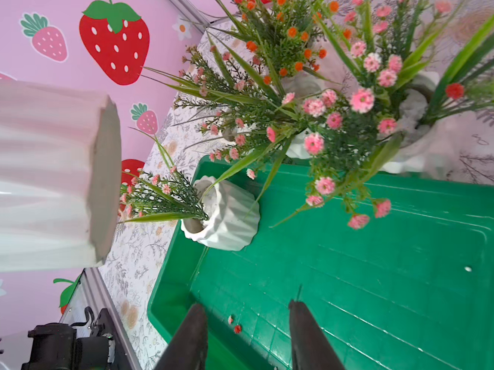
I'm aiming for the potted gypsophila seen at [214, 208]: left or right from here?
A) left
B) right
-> A) left
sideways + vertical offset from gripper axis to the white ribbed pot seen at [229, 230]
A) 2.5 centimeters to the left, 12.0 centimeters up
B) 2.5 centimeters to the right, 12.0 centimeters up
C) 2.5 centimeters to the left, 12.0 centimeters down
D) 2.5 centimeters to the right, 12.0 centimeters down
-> C) 2.5 centimeters to the left, 12.0 centimeters down
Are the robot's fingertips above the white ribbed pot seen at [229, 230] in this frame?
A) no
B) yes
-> A) no
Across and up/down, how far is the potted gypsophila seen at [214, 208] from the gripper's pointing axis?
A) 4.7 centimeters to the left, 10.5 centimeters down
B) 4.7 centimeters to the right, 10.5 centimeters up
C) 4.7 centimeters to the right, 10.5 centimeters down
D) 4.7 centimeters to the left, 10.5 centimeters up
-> A) 4.7 centimeters to the left, 10.5 centimeters down
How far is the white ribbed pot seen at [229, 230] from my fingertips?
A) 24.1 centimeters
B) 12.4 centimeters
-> A) 24.1 centimeters
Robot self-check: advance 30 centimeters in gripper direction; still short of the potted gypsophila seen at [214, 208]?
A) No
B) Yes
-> A) No
